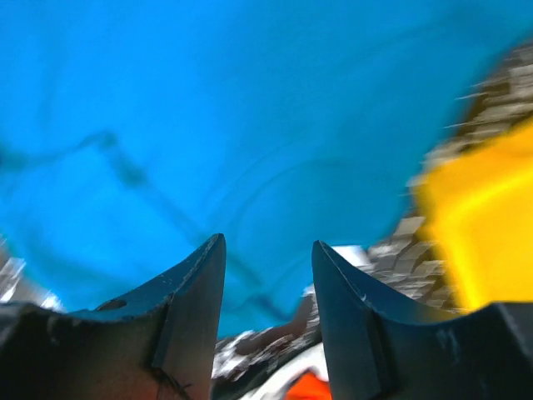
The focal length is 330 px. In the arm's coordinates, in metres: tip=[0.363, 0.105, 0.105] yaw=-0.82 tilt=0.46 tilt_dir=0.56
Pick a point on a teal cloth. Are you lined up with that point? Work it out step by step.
Teal cloth: pixel (272, 124)
Going straight down, the gripper lands at: (255, 178)
Error right in the image ≈ 0.013 m
Error up in the image ≈ 0.037 m
Image right, in the arm's axes = (cos(yaw), sin(yaw)) = (cos(-0.82), sin(-0.82)) = (0.682, -0.731)
Image up, in the arm's axes = (-sin(yaw), cos(yaw)) = (0.731, 0.682)
Move = error right × image right + error up × image up = 0.013 × (0.682, -0.731) + 0.037 × (0.731, 0.682) = (0.036, 0.016) m
Goal = tip + move = (0.363, 0.105) + (0.036, 0.016) = (0.399, 0.121) m
Length of the move = √(0.036² + 0.016²) = 0.039 m
Lined up (within 0.02 m)? 0.039 ≥ 0.02, so no
